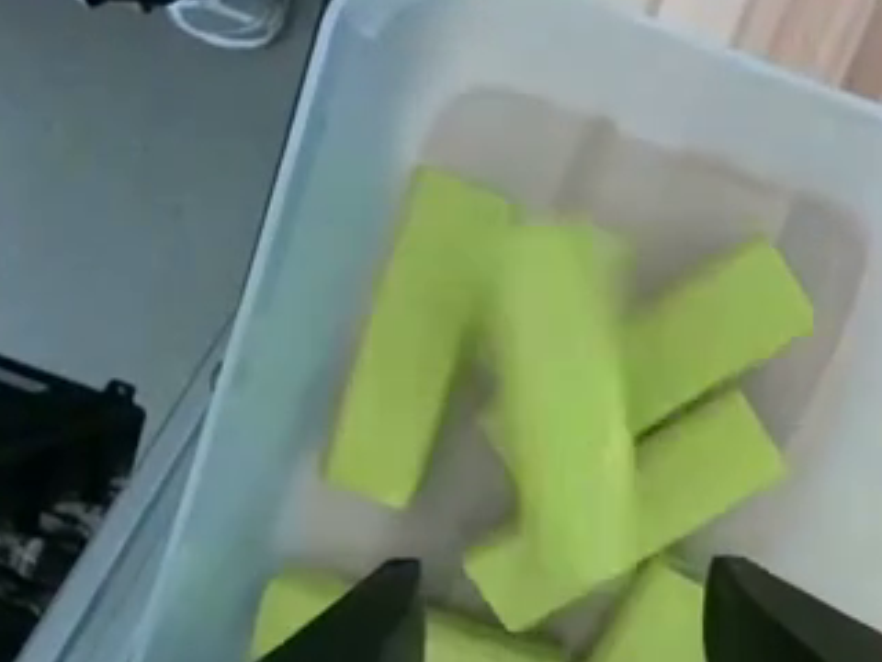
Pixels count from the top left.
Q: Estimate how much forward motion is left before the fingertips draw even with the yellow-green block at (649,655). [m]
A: 0.087 m
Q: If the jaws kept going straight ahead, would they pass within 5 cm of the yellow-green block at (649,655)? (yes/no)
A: no
